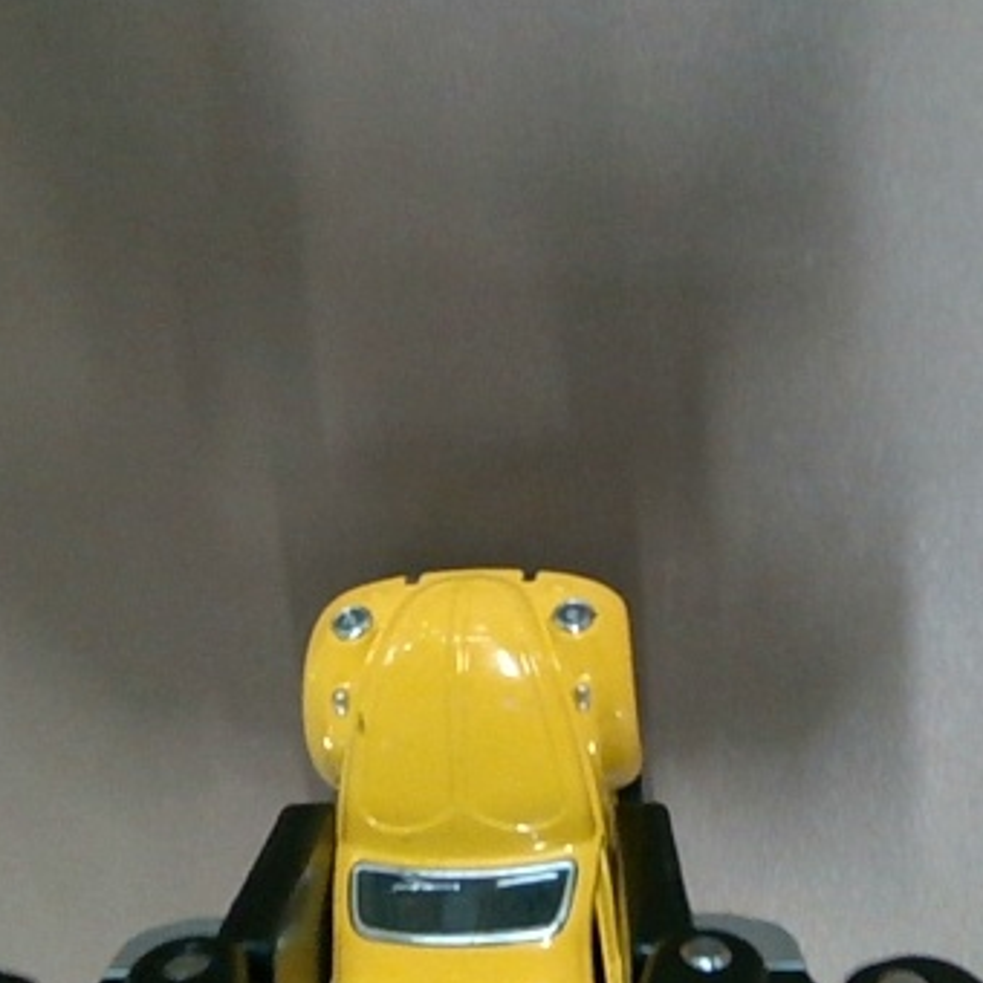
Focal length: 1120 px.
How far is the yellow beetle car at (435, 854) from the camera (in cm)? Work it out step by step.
Physical span ~ 3.3 cm
Edges: (336, 854), (617, 854)
Span in pixels = 617 - 336 = 281 px
Distance from the camera = focal length * physical span / span in pixels = 1120 * 3.3 / 281 = 13.2 cm
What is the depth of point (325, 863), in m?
0.149
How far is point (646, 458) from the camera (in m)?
0.163
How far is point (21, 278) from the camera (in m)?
0.167
